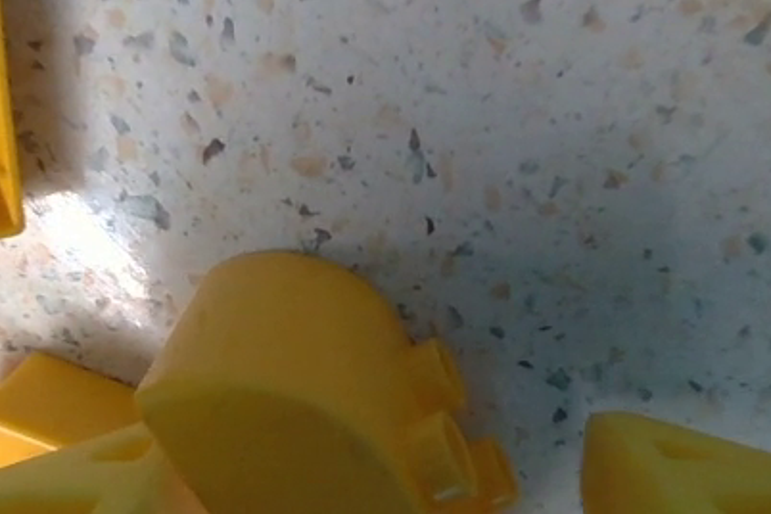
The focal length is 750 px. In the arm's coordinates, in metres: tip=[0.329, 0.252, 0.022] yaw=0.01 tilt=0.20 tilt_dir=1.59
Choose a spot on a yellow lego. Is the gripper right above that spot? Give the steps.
Yellow lego: at (292, 401)
Spot straight below the gripper: (397, 447)
Offset right in the picture: about -0.010 m
Offset up in the picture: about 0.019 m
Picture right, in the arm's axes = (cos(yaw), sin(yaw)) = (cos(0.01), sin(0.01)) = (1.000, 0.010)
Picture up, in the arm's axes = (-sin(yaw), cos(yaw)) = (-0.010, 1.000)
Move = offset right * picture right + offset up * picture up = -0.010 * (1.000, 0.010) + 0.019 * (-0.010, 1.000) = (-0.010, 0.019) m
New position = tip + move = (0.329, 0.252) + (-0.010, 0.019) = (0.319, 0.271) m
Distance to move = sqrt((-0.010)^2 + 0.019^2) = 0.021 m
Lined up (within 0.02 m)? 0.021 >= 0.02, so no
